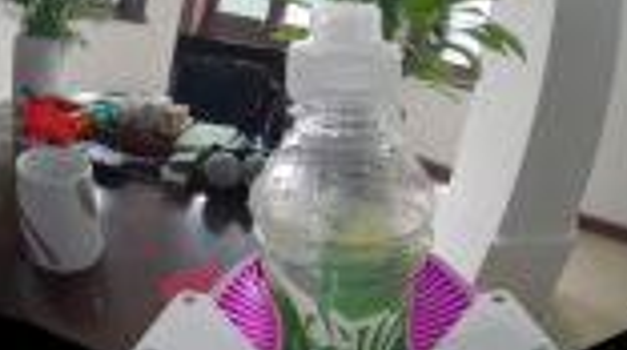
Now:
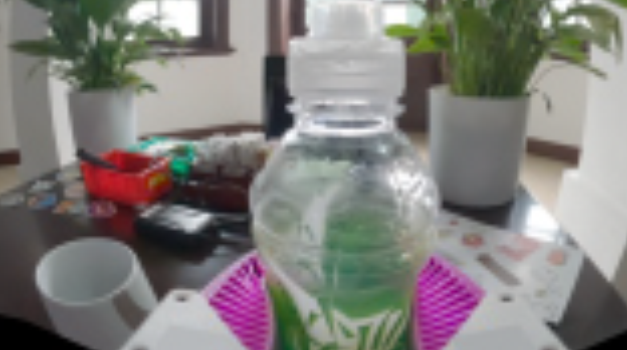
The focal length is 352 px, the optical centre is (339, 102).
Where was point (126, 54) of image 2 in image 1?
[72, 10]
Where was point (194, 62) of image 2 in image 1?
[109, 25]
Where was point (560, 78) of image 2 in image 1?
[452, 104]
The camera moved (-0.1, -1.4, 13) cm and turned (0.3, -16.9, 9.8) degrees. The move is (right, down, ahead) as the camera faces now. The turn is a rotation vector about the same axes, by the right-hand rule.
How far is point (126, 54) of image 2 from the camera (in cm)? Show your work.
In image 1: (72, 10)
Lens distortion: too large to triangulate
Estimated depth ~ 59.2 cm
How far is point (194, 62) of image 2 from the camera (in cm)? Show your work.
In image 1: (109, 25)
Lens distortion: too large to triangulate
Estimated depth ~ 314.4 cm
